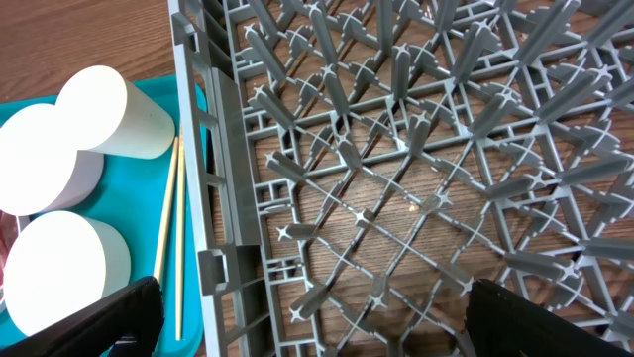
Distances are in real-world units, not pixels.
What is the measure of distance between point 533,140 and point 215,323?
274mm

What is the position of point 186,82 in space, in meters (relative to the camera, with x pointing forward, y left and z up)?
(0.242, 0.096, 0.071)

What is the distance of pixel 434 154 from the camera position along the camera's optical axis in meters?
0.284

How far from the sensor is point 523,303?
0.246 feet

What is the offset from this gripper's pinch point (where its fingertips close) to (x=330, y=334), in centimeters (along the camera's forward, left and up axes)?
(18.4, -1.4, -10.2)

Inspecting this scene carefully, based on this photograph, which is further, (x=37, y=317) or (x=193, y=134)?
(x=37, y=317)

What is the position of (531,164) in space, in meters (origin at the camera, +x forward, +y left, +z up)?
(0.258, -0.176, 0.011)

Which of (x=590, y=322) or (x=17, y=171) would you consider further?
(x=17, y=171)

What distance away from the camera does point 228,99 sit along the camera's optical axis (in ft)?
0.971

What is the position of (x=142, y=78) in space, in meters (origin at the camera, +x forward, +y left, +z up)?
(0.381, 0.205, 0.117)

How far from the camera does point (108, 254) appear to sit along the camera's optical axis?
299 mm

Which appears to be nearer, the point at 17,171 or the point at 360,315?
the point at 360,315

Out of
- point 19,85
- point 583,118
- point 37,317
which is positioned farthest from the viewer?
point 19,85

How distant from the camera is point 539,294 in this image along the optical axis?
9.75 inches

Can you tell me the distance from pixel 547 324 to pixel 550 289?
230mm

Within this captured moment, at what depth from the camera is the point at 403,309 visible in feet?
0.883

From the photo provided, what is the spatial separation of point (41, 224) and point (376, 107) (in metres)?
0.347

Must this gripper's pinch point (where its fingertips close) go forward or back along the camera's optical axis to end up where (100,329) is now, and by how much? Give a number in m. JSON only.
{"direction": "back", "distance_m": 0.026}

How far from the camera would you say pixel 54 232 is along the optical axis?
1.012ft

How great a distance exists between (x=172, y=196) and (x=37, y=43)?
0.322 m

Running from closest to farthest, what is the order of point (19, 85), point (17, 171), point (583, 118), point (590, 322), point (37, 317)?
point (590, 322) < point (583, 118) < point (37, 317) < point (17, 171) < point (19, 85)

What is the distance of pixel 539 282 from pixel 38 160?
481 millimetres

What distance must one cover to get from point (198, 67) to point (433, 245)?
254 millimetres

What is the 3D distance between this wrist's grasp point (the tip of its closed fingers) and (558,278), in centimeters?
16.2

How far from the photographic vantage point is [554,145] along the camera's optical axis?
256 mm

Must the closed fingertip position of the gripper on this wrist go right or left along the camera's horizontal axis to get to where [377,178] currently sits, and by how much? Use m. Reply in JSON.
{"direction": "right", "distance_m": 0.056}

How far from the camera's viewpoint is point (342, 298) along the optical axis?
283 mm
